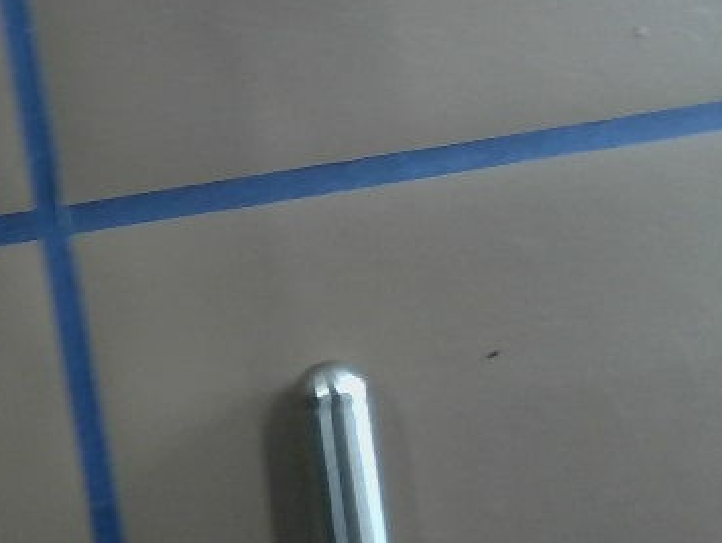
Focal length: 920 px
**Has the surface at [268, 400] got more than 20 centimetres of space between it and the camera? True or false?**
True

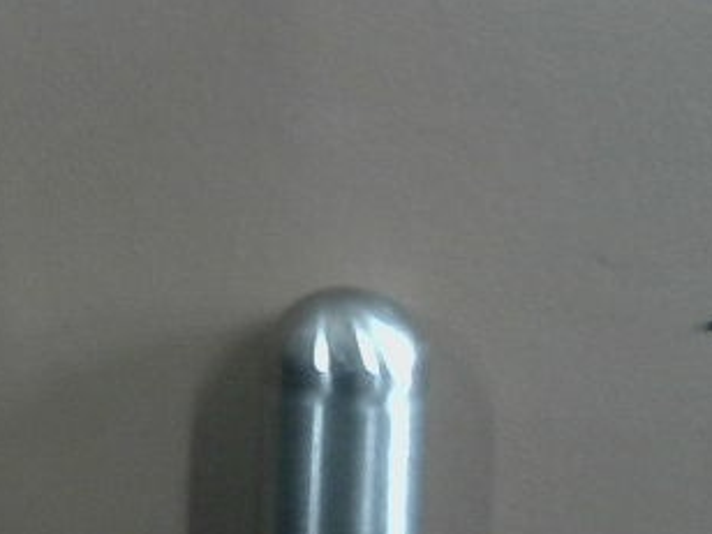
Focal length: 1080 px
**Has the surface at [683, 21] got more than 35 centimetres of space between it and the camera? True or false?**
False

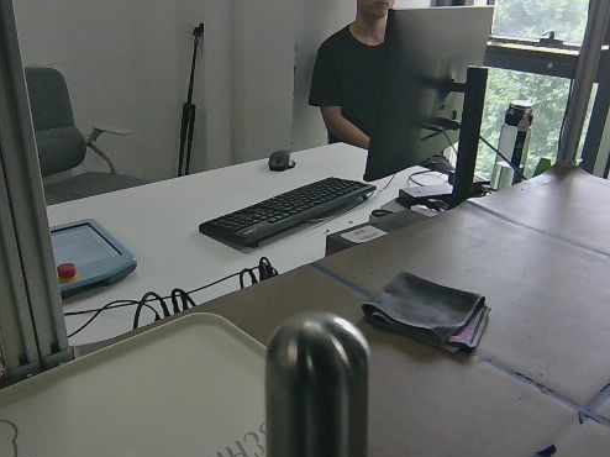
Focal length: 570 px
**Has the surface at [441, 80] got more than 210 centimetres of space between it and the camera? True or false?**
False

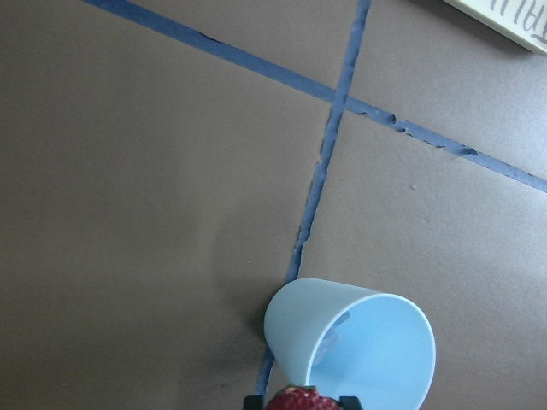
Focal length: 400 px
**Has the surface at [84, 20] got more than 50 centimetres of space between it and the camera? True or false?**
False

